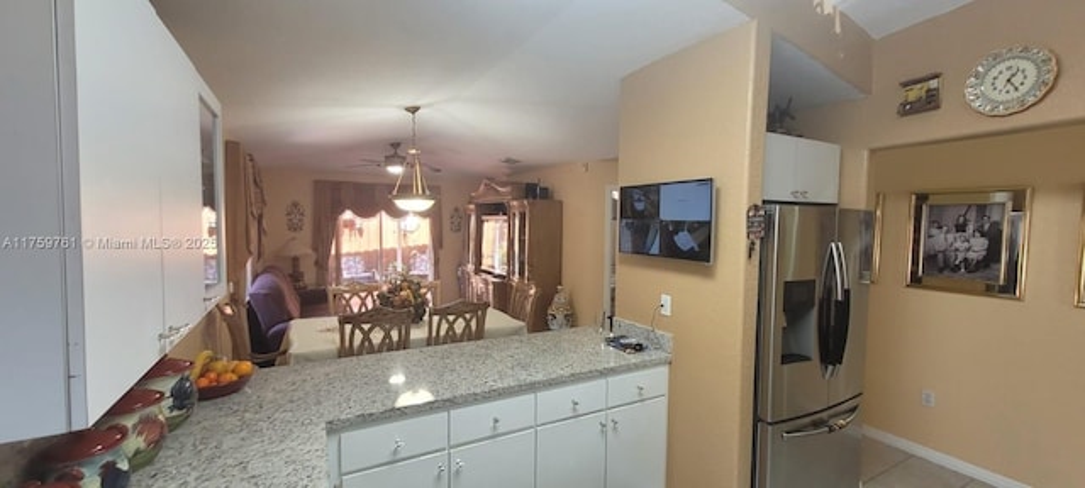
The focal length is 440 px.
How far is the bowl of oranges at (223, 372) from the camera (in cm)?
169.9
